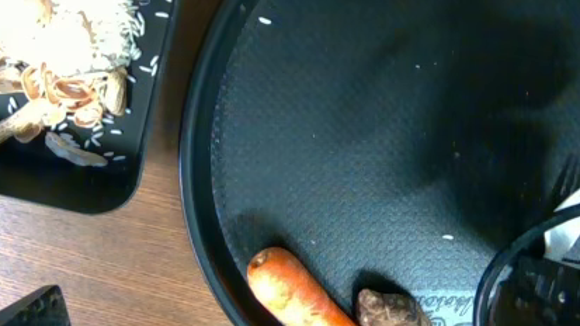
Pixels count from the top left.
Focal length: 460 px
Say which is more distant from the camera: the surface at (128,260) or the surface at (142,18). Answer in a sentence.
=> I'd go with the surface at (128,260).
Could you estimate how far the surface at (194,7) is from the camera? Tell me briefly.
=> Estimated at 24.0 cm.
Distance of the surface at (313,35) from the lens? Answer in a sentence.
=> The depth is 24.7 cm.
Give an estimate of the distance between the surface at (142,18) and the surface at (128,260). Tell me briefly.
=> 14.6 cm
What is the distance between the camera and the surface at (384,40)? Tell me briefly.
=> Around 25.2 cm.
